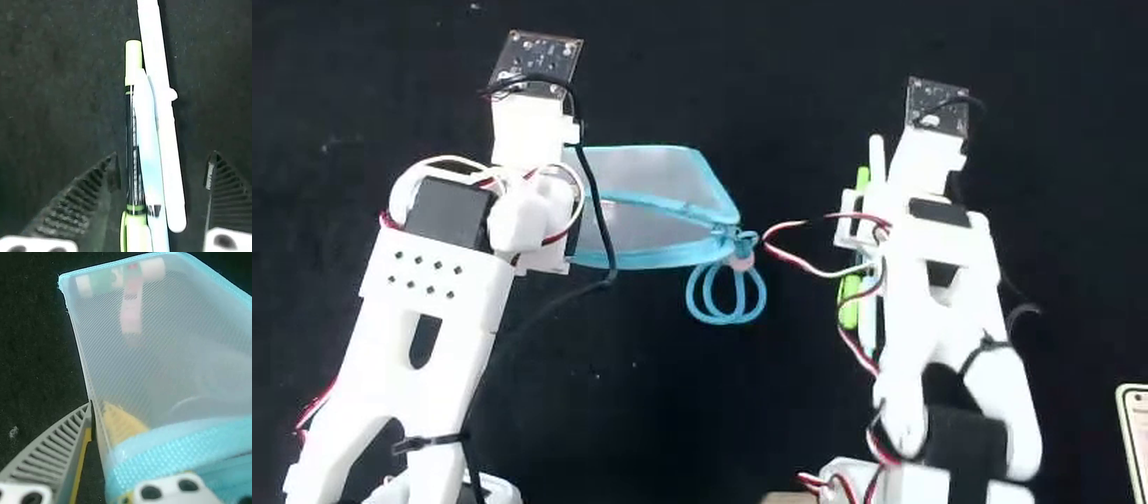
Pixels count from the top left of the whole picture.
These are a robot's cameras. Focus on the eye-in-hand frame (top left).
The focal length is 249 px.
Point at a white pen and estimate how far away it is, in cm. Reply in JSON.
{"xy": [158, 82], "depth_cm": 14.4}
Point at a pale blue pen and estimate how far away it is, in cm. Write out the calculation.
Location: (145, 138)
Edges: (141, 168), (161, 166)
Apparent size = sqrt((161 - 141)**2 + (168 - 166)**2) = 20 px
Real size ~ 1.2 cm
Depth = focal length * real size / apparent size = 249 * 1.2 / 20 = 14.9 cm
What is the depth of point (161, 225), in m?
0.144
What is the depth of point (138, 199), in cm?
14.2
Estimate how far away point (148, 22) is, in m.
0.144
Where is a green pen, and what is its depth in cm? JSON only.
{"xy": [133, 61], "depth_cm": 14.5}
